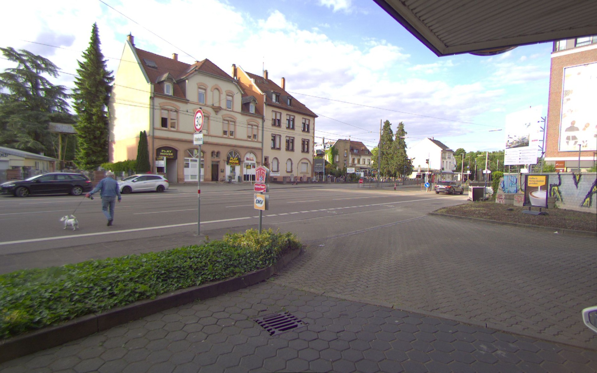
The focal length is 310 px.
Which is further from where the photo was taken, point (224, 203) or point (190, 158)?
point (190, 158)

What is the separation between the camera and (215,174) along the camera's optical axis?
3939cm

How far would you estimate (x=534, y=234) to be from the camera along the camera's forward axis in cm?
840

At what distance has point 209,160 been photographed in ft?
125

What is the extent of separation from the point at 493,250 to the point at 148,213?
38.0 ft

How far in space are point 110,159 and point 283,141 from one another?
78.2 ft

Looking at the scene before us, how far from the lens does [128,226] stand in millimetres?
9519

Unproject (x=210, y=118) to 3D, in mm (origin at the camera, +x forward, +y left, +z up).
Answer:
(38029, 11224, 8357)

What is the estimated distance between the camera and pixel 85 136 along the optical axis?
3906 cm

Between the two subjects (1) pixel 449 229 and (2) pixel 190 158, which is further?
(2) pixel 190 158

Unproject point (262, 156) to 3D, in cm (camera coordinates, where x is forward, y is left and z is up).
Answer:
(4496, 561, 456)

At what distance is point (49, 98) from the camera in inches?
2526

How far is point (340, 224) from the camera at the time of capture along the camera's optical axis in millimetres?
10695

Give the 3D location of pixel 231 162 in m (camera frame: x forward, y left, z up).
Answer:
(41.00, 9.28, 3.36)

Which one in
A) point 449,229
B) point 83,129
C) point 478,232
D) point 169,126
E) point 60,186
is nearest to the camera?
point 478,232

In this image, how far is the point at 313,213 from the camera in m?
13.7

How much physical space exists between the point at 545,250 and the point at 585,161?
33.9 m

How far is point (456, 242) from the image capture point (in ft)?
25.1

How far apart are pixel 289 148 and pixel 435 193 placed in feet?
83.2

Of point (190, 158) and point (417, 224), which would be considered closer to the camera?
point (417, 224)

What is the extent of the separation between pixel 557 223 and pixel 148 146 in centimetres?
3379

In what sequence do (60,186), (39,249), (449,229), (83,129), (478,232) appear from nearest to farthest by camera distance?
(39,249)
(478,232)
(449,229)
(60,186)
(83,129)

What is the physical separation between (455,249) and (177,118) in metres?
34.1
